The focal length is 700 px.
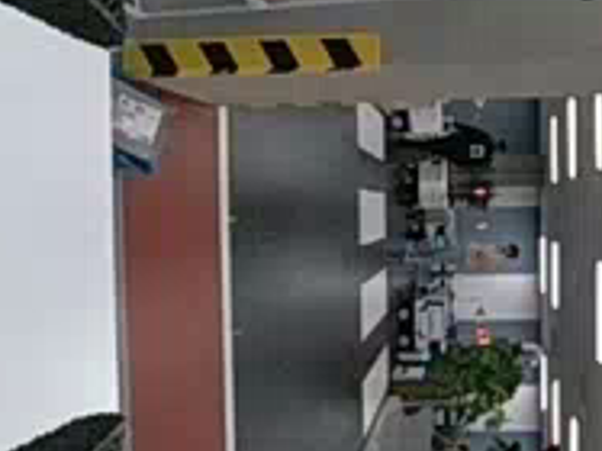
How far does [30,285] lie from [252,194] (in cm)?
313.5

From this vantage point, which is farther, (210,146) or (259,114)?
(259,114)

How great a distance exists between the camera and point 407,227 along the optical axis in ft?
28.856

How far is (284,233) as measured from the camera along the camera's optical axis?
13.541ft

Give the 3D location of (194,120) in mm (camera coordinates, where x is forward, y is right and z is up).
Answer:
(2861, -407, 415)

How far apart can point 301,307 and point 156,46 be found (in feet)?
8.463

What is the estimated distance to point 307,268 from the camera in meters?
4.631

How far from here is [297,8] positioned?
205.4 cm

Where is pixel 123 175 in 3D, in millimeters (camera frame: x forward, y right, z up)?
(2291, -541, 156)

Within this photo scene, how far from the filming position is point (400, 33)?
2010mm

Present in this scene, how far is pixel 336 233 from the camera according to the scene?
18.312 ft

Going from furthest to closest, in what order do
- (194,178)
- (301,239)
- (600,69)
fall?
1. (301,239)
2. (194,178)
3. (600,69)

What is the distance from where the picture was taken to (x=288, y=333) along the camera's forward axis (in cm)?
421.1

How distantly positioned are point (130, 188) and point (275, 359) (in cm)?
182.6

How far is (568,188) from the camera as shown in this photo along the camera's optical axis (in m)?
8.030

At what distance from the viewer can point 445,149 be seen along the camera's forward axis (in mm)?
8409

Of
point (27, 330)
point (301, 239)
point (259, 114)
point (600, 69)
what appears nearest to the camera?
point (27, 330)

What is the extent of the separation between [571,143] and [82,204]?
8.262m

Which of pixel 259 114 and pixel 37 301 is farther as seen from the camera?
pixel 259 114

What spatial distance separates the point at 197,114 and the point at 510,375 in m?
6.518

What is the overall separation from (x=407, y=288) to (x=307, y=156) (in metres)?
4.613

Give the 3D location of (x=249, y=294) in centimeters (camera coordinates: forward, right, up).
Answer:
(352.6, -23.9, -34.3)

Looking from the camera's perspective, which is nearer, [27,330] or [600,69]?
[27,330]
